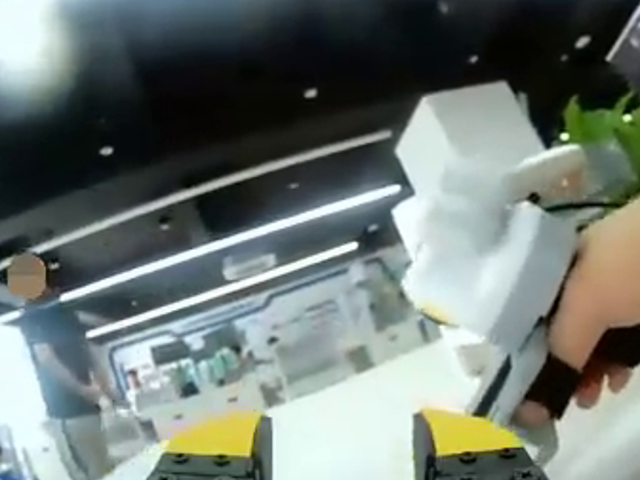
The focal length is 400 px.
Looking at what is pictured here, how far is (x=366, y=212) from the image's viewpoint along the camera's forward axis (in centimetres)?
539.8

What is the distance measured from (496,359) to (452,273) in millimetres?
76

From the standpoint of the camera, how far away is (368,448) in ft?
1.32

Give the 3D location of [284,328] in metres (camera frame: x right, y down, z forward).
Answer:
(-0.493, 1.227, 5.509)

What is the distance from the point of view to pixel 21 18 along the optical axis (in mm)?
1513

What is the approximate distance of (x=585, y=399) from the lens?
0.541ft

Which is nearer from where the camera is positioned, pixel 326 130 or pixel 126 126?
pixel 126 126

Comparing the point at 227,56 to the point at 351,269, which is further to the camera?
the point at 351,269

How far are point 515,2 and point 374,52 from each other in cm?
138.7

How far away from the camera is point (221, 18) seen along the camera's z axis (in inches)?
87.29

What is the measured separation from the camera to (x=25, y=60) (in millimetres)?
1765

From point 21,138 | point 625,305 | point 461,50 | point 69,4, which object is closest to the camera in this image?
point 625,305

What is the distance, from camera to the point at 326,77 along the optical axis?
3077 millimetres

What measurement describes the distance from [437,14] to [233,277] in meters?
4.27

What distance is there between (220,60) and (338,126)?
59.32 inches

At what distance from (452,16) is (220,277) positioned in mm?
4438

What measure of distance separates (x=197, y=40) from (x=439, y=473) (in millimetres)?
2725

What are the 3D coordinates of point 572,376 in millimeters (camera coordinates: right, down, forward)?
(105, 59, 139)

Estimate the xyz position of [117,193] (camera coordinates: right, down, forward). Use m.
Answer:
(-1.841, -0.407, 3.322)

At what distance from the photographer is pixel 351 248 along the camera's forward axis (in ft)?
18.71

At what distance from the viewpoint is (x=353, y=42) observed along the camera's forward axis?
110.58 inches

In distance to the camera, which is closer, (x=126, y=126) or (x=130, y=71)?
(x=130, y=71)

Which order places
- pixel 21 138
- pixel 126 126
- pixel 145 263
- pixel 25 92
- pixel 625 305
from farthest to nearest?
pixel 145 263
pixel 126 126
pixel 21 138
pixel 25 92
pixel 625 305
